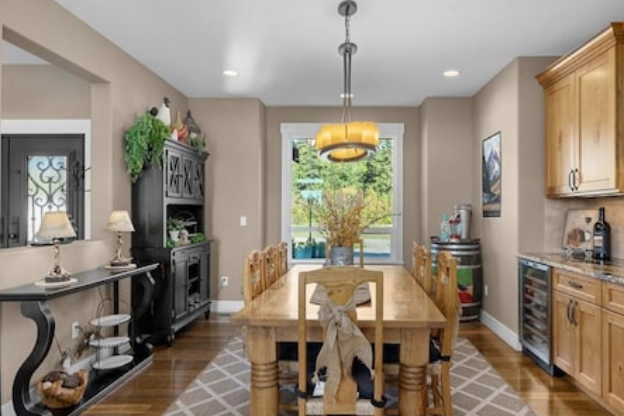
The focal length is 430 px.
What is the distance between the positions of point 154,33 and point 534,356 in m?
4.11

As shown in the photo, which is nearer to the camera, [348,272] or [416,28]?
[348,272]

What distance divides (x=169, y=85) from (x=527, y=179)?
3976 millimetres

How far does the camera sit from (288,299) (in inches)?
98.6

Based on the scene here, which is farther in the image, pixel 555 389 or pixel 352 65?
pixel 352 65

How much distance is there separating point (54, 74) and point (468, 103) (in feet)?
15.1

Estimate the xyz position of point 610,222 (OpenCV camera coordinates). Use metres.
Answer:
(2.47, 0.12, 3.38)

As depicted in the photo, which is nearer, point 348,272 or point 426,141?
point 348,272

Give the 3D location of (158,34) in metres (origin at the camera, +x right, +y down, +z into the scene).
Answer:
(-1.23, -1.41, 3.63)

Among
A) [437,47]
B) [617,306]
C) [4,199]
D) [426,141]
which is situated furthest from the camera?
[426,141]

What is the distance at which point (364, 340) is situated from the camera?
75.8 inches

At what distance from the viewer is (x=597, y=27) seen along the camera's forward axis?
318cm

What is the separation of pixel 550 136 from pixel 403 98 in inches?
80.8

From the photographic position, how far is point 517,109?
12.7ft

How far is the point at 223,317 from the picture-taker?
529 cm

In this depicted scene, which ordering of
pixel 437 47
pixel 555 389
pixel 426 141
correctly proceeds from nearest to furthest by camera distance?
1. pixel 555 389
2. pixel 437 47
3. pixel 426 141

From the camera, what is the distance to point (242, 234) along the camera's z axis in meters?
5.55

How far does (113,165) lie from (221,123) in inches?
77.3

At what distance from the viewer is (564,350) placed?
306 centimetres

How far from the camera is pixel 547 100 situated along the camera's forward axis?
12.5 ft

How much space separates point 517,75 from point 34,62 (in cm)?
465

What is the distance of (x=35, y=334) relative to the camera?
9.86 feet

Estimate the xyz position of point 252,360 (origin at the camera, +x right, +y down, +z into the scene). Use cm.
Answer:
(-29, 76, 219)
